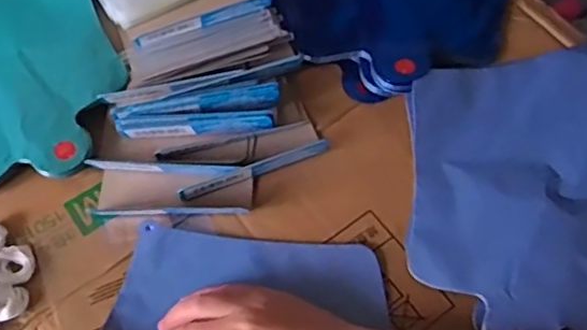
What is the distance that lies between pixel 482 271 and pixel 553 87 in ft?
0.551

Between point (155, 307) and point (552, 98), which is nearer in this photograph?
point (155, 307)

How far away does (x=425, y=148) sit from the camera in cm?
48.8

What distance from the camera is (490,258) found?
0.447 meters

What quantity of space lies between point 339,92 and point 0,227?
0.916 ft

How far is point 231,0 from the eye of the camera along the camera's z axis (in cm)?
56.5

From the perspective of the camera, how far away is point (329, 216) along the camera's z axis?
474 millimetres

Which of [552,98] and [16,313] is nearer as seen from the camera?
[16,313]

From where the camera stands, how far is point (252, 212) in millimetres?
475

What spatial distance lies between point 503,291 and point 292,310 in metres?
0.143

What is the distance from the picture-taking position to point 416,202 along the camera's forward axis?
471mm

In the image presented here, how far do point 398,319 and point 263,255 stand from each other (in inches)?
4.08

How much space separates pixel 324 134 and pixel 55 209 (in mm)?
213

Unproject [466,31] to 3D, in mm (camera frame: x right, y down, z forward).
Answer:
(146, -112, 551)

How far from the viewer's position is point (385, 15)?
1.893 feet

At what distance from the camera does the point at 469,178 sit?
1.583 feet

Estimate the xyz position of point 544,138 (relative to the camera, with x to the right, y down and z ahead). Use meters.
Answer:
(0.191, -0.020, 0.495)

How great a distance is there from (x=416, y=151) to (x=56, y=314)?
0.286 metres

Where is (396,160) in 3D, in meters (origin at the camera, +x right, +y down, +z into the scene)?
(0.078, -0.003, 0.491)

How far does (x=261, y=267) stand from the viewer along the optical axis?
1.488ft
